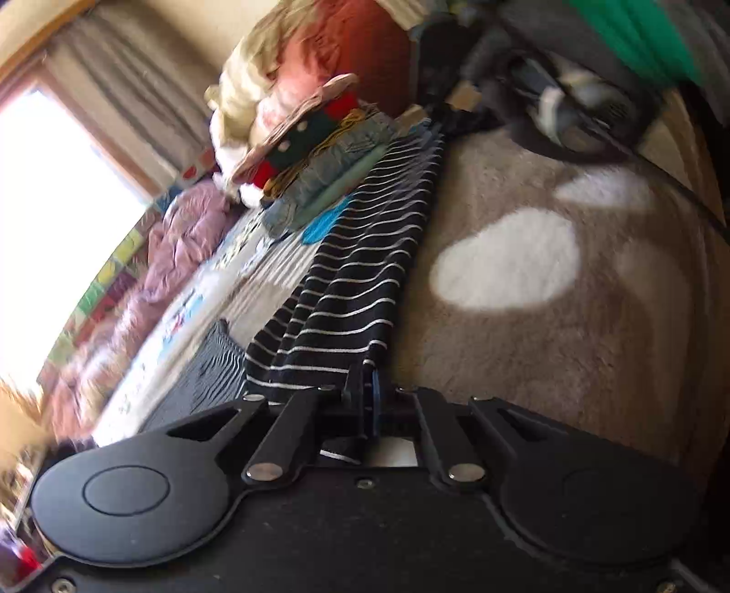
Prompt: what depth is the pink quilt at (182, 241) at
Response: 135.4 cm.

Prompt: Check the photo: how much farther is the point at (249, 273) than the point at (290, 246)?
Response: 7.4 cm.

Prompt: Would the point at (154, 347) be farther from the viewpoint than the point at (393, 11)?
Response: Yes.

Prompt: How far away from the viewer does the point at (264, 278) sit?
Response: 40.0 cm.

